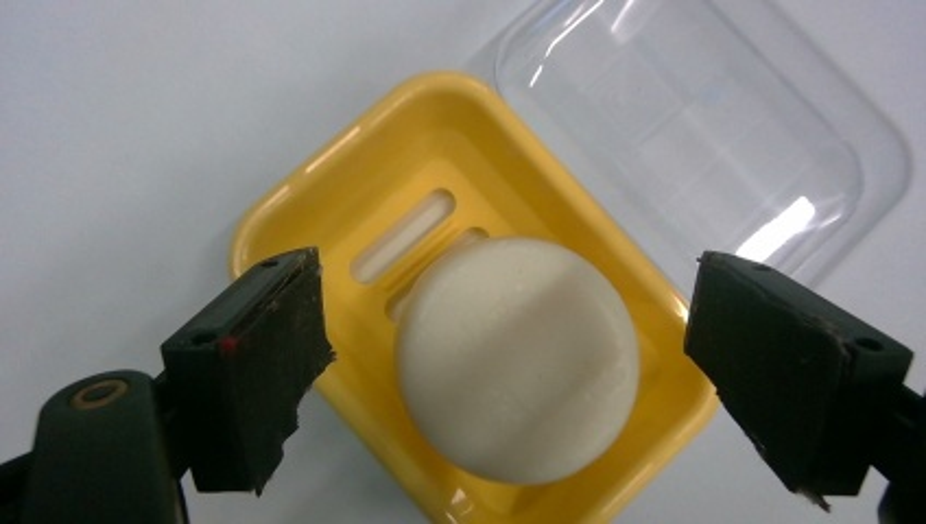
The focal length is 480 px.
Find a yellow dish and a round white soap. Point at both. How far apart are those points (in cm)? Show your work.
Yellow dish: at (317, 206), depth ≈ 14.2 cm
Round white soap: at (518, 372), depth ≈ 11.6 cm
Gap across the image ≈ 7.2 cm
Depth gap = 14.2 − 11.6 = 2.6 cm
Total distance = √(gap across the image² + depth gap²) = √(7.2² + 2.6²) = 7.7 cm
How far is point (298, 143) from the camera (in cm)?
17.0
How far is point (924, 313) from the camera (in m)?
0.17
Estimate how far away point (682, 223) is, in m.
0.17
